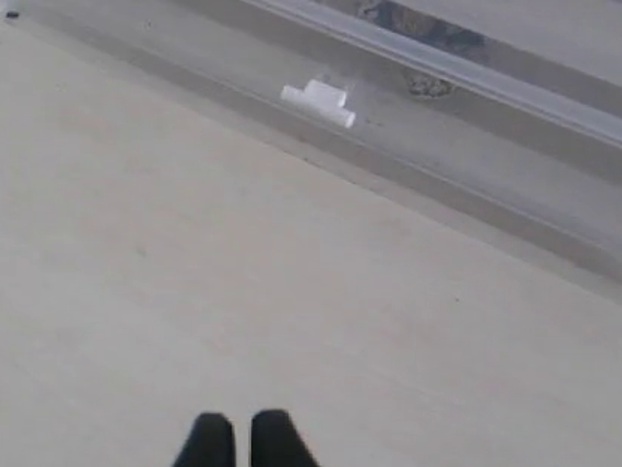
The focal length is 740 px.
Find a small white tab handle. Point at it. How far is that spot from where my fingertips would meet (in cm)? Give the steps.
Where the fingertips would meet: pixel (242, 464), depth ≈ 12.0 cm
Small white tab handle: pixel (319, 99), depth ≈ 27.7 cm
Ahead = object depth - fingertip depth = 27.7 - 12.0 = 15.7 cm
Right of the fingertips ≈ 2.8 cm
Down from the fingertips ≈ -9.5 cm
Total distance = √(ahead² + right² + down²) = √(15.7² + 2.8² + (-9.5)²) = 18.6 cm
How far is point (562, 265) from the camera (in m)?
0.280
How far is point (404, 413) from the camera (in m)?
0.253
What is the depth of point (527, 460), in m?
0.244
